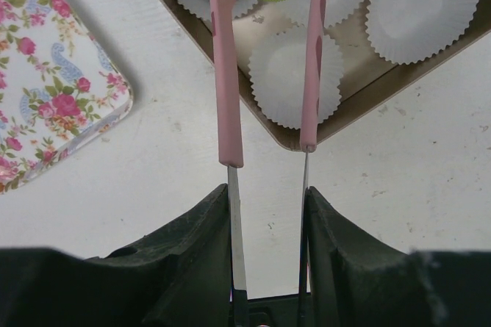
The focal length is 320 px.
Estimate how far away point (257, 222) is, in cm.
35.0
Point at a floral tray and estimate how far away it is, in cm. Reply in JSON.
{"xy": [51, 95], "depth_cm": 29.5}
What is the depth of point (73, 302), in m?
0.040
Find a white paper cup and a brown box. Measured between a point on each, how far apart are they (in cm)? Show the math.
White paper cup: at (423, 4), depth ≈ 24.5 cm
Brown box: at (375, 78), depth ≈ 27.4 cm
Offset in the image plane ≈ 5.9 cm
Depth offset = 27.4 - 24.5 = 2.9 cm
Total distance = √(offset in the image plane² + depth offset²) = √(5.9² + 2.9²) = 6.6 cm
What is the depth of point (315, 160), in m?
0.314
